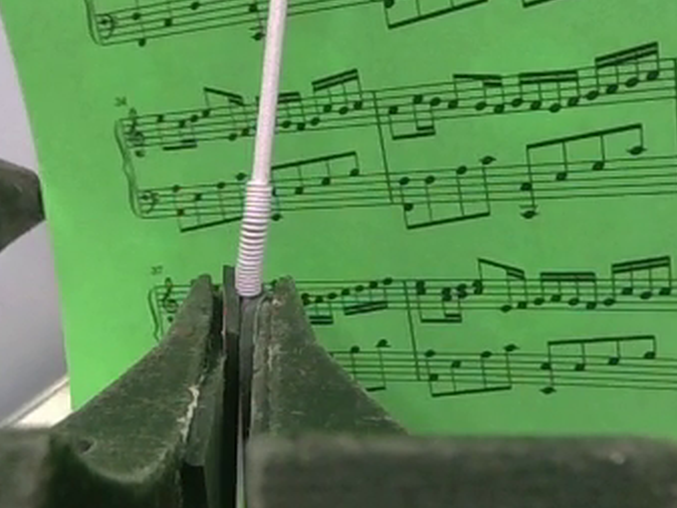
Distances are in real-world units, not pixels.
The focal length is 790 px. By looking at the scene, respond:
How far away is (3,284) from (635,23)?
0.803m

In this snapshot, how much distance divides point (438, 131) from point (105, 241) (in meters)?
0.083

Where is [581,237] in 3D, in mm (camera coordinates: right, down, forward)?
(40, -3, 134)

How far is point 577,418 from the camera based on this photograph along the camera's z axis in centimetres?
14.7

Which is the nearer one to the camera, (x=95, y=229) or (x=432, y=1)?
(x=432, y=1)

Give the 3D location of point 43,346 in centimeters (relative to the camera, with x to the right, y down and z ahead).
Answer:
(-33.2, 10.4, 87.5)

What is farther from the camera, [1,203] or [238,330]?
[1,203]

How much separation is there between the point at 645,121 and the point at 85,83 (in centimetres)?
10.9

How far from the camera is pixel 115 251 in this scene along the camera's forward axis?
176mm

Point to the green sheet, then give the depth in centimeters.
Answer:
(541, 107), 12.7 centimeters

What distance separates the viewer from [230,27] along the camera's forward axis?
0.471 feet

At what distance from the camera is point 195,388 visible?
0.303 feet

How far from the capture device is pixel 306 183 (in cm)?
15.1

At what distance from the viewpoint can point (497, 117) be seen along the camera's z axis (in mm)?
131

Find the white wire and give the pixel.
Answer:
(280, 7)

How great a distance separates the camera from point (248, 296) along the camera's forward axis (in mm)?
130

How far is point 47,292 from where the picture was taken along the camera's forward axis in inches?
33.52

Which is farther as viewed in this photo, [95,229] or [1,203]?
[1,203]

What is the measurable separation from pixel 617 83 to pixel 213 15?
2.84 inches
